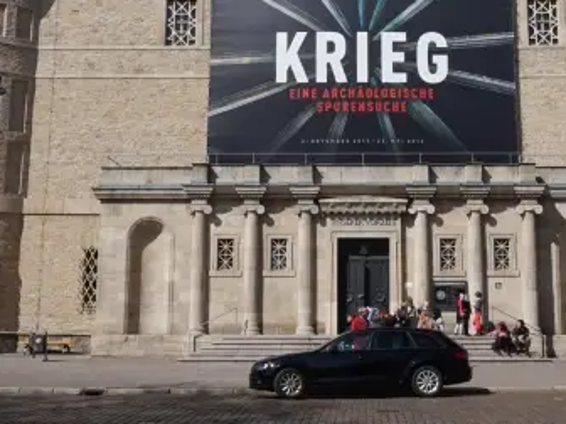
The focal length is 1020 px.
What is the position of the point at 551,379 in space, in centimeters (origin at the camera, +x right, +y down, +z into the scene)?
(651, 402, 2499)

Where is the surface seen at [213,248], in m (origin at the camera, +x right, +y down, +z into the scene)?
(-2.36, 1.19, 35.58)

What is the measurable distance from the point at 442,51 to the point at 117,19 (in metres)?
12.9

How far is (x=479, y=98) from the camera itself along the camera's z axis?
126ft

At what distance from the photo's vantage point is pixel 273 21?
3924 cm

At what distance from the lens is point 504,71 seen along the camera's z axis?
38.6 m

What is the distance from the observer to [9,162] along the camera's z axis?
39.4m

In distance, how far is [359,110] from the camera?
1507 inches

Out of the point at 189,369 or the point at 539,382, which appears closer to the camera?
the point at 539,382

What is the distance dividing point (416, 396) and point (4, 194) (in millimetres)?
22347

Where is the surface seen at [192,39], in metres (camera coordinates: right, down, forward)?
(-3.55, -6.82, 40.14)

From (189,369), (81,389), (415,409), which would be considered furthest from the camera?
(189,369)

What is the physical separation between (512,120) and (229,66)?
36.2 ft

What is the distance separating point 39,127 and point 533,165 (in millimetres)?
18772

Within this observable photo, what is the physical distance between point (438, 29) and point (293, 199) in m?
9.29

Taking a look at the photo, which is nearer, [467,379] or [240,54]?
[467,379]

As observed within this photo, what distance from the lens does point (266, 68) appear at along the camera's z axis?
1536 inches

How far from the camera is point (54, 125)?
131ft

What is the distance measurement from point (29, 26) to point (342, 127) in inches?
515

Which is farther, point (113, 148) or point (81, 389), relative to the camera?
point (113, 148)

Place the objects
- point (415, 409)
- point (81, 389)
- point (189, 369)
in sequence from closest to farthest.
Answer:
point (415, 409), point (81, 389), point (189, 369)

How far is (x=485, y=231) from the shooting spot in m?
34.9

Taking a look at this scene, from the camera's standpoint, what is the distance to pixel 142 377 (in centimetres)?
2633
